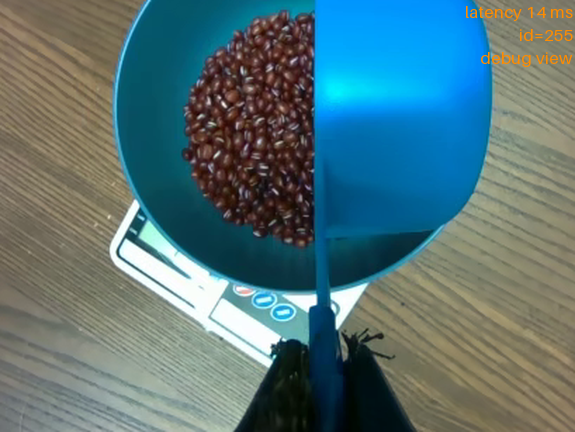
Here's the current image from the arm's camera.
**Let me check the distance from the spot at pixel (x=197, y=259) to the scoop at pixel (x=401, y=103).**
around 5.3 inches

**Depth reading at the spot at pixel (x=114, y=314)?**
around 12.9 inches

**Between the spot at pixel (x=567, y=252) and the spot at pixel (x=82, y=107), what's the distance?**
around 13.3 inches

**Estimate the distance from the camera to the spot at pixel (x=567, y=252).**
around 11.0 inches

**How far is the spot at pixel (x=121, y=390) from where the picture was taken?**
around 13.0 inches

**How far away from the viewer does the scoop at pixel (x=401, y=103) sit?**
around 4.0 inches

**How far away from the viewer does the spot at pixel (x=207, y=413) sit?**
around 12.6 inches

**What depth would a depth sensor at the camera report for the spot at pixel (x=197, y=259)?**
around 8.3 inches

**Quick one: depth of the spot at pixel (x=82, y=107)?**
around 12.7 inches

